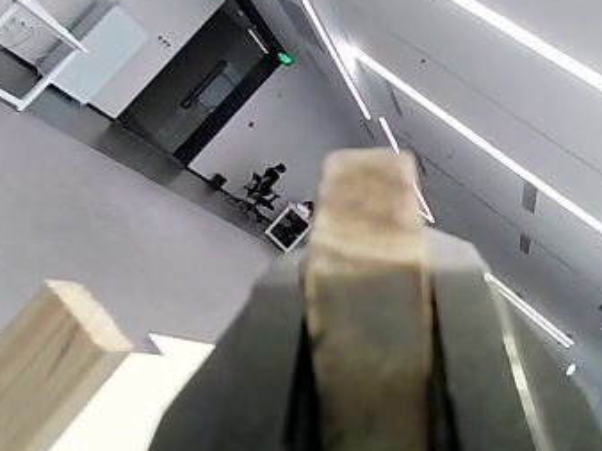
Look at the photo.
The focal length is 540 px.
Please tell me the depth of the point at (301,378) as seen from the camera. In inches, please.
2.5 inches

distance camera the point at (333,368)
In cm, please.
6.5 centimetres

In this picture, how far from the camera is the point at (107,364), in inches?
7.0 inches

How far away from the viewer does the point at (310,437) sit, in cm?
6.4 centimetres

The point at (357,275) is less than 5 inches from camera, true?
yes

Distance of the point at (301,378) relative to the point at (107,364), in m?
0.133 metres

